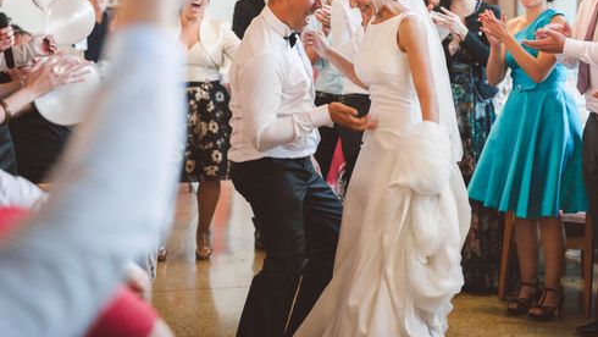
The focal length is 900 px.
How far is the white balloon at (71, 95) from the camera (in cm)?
319.3
